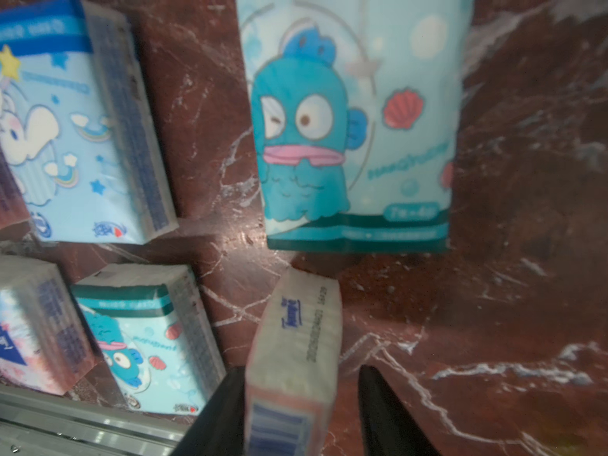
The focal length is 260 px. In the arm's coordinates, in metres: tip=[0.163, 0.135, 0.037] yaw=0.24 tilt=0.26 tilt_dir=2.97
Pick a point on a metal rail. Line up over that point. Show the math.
Metal rail: at (55, 427)
Going straight down, the gripper lands at: (303, 379)
Gap right in the picture ≈ -0.249 m
Gap up in the picture ≈ -0.169 m
Picture right, in the arm's axes = (cos(yaw), sin(yaw)) = (cos(0.24), sin(0.24)) = (0.971, 0.238)
Picture up, in the arm's axes = (-sin(yaw), cos(yaw)) = (-0.238, 0.971)
Move = gap right × picture right + gap up × picture up = -0.249 × (0.971, 0.238) + (-0.169) × (-0.238, 0.971) = (-0.202, -0.223) m
Target = tip + move = (0.163, 0.135) + (-0.202, -0.223) = (-0.039, -0.088) m
Distance to move = √((-0.202)² + (-0.223)²) = 0.301 m
Lined up already (within 0.02 m)? 0.301 ≥ 0.02, so no
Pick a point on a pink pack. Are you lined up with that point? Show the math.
Pink pack: at (295, 323)
Going straight down, the gripper lands at: (303, 379)
Gap right in the picture ≈ -0.004 m
Gap up in the picture ≈ 0.024 m
Picture right, in the arm's axes = (cos(yaw), sin(yaw)) = (cos(0.24), sin(0.24)) = (0.971, 0.238)
Picture up, in the arm's axes = (-sin(yaw), cos(yaw)) = (-0.238, 0.971)
Move = gap right × picture right + gap up × picture up = -0.004 × (0.971, 0.238) + 0.024 × (-0.238, 0.971) = (-0.010, 0.022) m
Target = tip + move = (0.163, 0.135) + (-0.010, 0.022) = (0.153, 0.157) m
Distance to move = √((-0.010)² + 0.022²) = 0.024 m
Lined up (within 0.02 m)? 0.024 ≥ 0.02, so no
